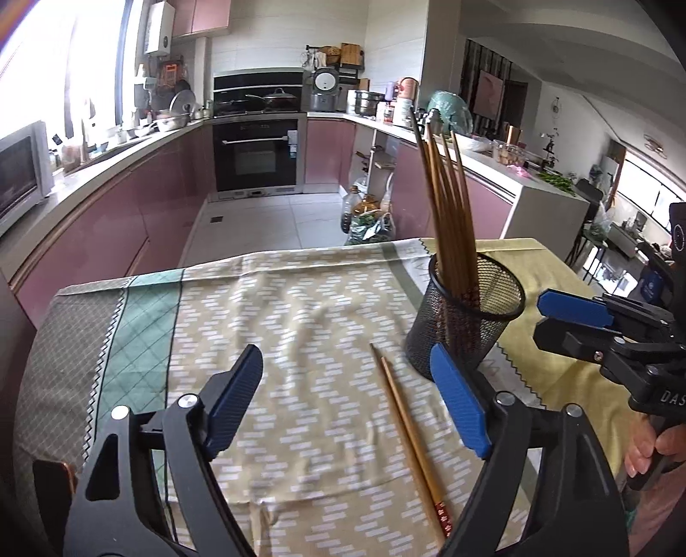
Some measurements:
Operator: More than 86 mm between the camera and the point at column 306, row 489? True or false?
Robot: True.
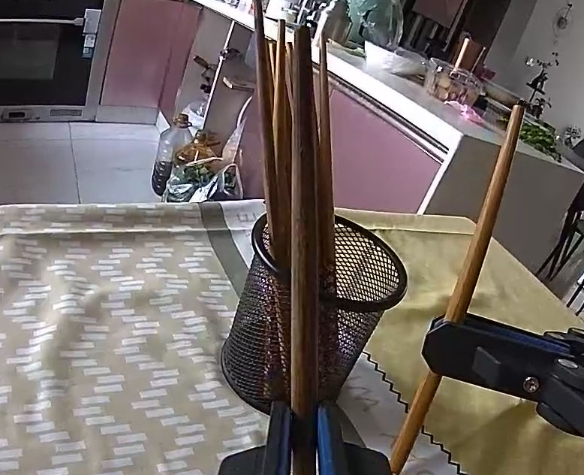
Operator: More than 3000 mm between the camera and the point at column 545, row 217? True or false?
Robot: False.
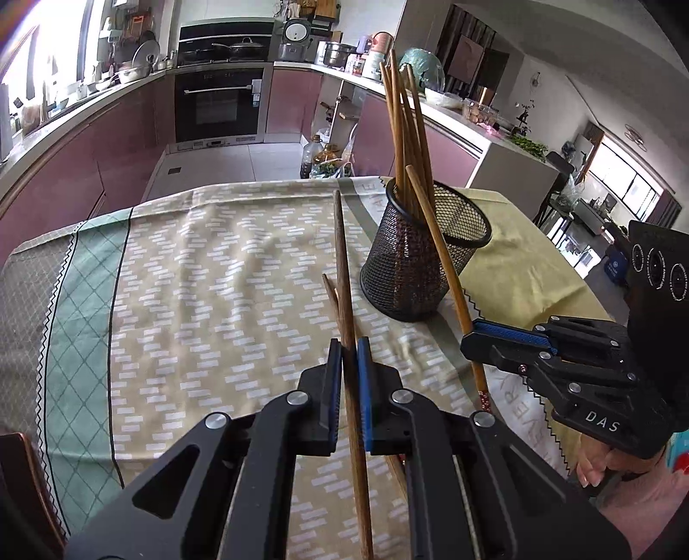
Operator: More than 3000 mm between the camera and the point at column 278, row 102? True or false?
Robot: False.
